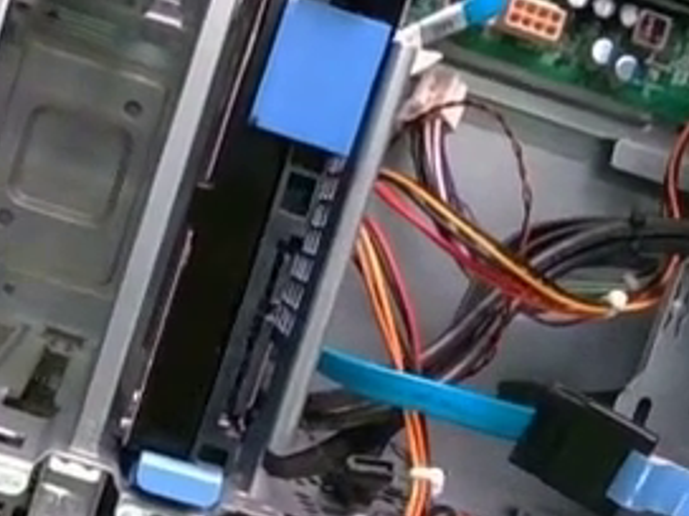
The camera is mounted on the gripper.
Please report the distance between the lens and pixel [350, 158]. No need to be exact. Answer in a sentence. -> Pixel [350, 158] lies at roughly 21 centimeters from the camera.
Can you estimate how far pixel [127, 297] is from the disk at [231, 322]? No need to be exact. Tell me briefly. -> Straight-line distance, the disk at [231, 322] to pixel [127, 297]: 2 centimeters.
Which of pixel [107, 282] or the disk at [231, 322] is the shorter distance from the camera? Answer in a sentence. -> Looking at pixel [107, 282] and the disk at [231, 322], what sits nearer the lens is the disk at [231, 322].
Distance of pixel [350, 158] relative to pixel [34, 322]? No need to be exact. Answer in a sentence. -> distance from pixel [34, 322] to pixel [350, 158] is roughly 17 centimeters
